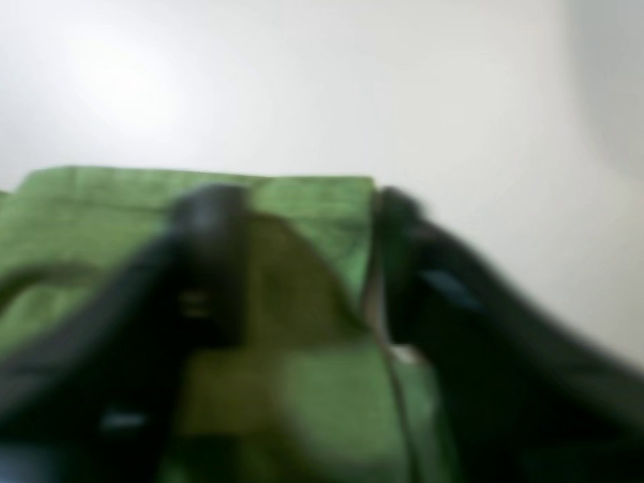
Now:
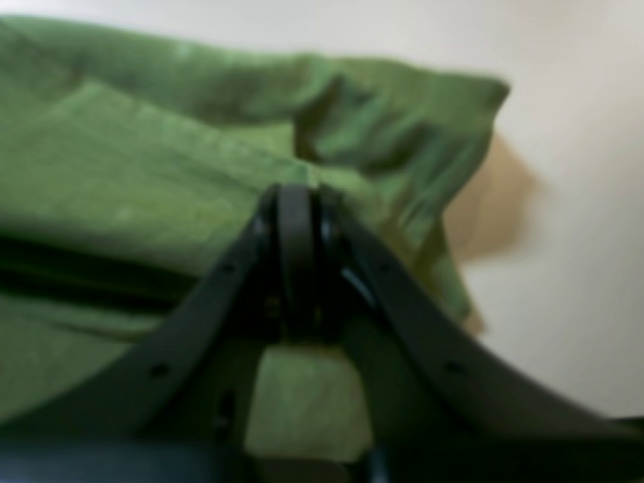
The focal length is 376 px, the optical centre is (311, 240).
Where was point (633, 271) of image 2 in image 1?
out of view
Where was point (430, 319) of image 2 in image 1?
on the gripper
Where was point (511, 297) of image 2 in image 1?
out of view
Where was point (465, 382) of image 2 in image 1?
on the gripper
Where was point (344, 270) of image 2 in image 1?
on the gripper
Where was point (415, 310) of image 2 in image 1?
on the gripper
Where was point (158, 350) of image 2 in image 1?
on the gripper
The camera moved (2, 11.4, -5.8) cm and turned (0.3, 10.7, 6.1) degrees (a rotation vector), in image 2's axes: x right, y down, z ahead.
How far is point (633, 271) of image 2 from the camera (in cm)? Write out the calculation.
Match in image 1: out of view, so can't triangulate
Depth by eye: about 19.0 cm
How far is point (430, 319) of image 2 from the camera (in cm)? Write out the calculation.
Match in image 1: it moves with the camera, so can't triangulate
Depth by eye: about 6.9 cm
